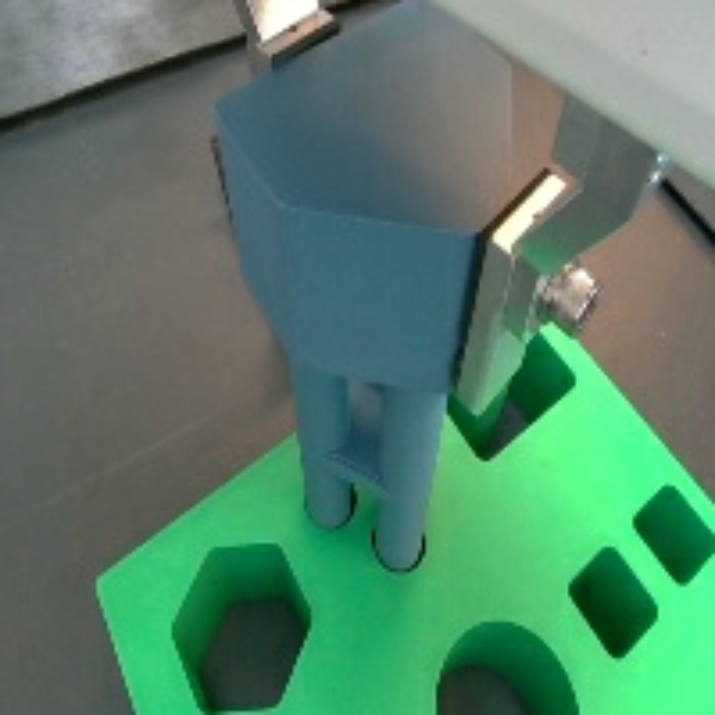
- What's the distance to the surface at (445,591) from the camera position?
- 21.9 cm
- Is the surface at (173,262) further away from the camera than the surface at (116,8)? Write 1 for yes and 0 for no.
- 0
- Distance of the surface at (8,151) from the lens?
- 41.1 cm
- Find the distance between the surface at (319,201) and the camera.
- 12.1 cm
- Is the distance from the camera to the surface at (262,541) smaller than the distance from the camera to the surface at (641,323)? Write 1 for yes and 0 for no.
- 1
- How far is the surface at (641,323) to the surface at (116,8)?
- 41.6 cm
